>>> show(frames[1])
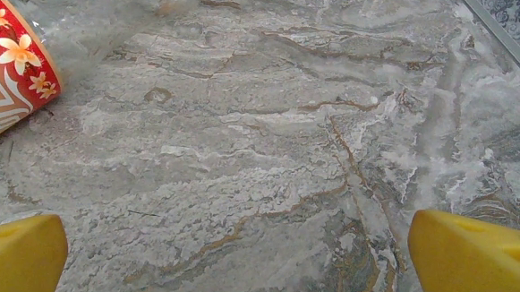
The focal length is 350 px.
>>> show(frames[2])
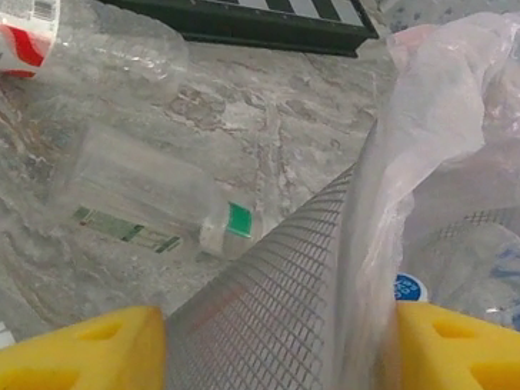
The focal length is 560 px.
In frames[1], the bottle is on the left.
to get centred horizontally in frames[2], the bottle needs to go right.
